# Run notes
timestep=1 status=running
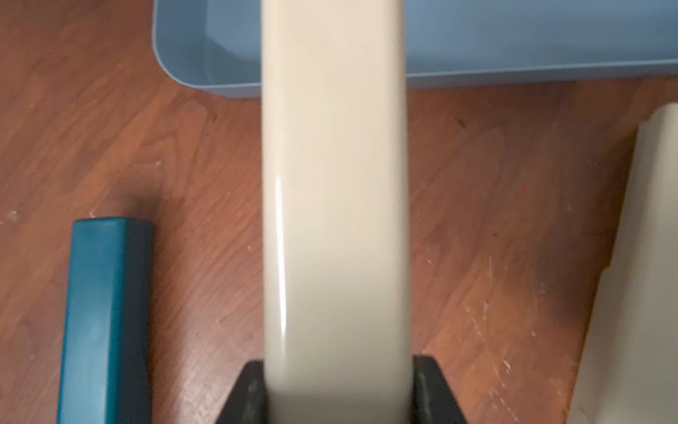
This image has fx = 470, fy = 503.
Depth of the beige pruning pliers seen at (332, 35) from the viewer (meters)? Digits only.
0.079
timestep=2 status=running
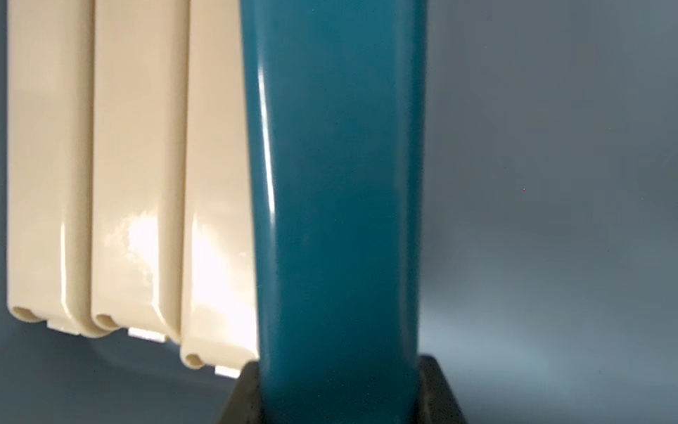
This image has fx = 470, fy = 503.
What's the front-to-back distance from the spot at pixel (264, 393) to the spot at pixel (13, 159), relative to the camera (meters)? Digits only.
0.054
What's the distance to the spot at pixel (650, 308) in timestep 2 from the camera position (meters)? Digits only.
0.135
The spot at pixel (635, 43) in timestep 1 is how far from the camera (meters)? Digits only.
0.218
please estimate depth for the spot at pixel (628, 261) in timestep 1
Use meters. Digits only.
0.189
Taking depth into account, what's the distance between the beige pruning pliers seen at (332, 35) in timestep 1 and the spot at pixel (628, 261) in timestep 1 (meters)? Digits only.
0.166
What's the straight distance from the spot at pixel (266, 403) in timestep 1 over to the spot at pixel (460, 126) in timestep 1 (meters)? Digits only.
0.174
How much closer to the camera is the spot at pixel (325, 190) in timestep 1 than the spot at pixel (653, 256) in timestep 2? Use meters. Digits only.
0.050
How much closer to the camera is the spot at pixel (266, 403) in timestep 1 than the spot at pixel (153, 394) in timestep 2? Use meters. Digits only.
0.083
